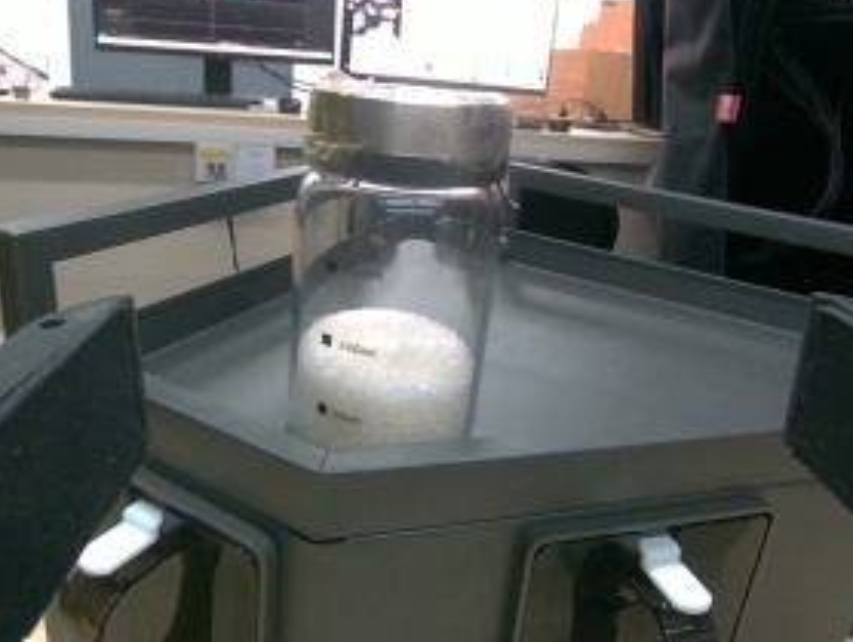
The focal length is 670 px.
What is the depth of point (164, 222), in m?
0.245
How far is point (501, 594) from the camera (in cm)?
18.8
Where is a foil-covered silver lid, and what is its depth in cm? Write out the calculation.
Location: (397, 133)
Edges: (307, 119), (507, 147)
Size in pixels = √((507 - 307)² + (147 - 119)²) = 202 px
Real size ≈ 5.5 cm
Distance = focal length × real size / size in pixels = 670 × 5.5 / 202 = 18.2 cm
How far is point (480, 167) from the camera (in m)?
0.179
